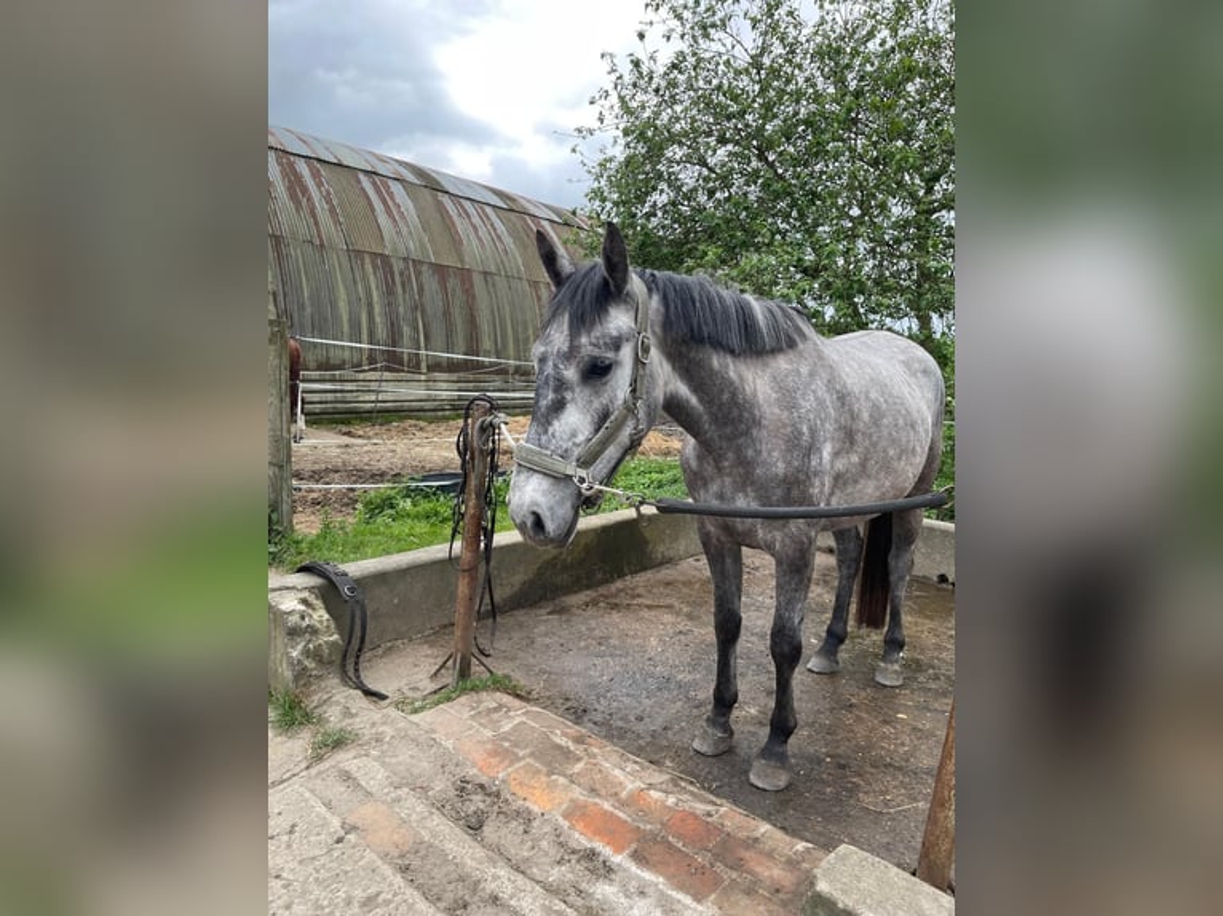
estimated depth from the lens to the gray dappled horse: 8.6 feet
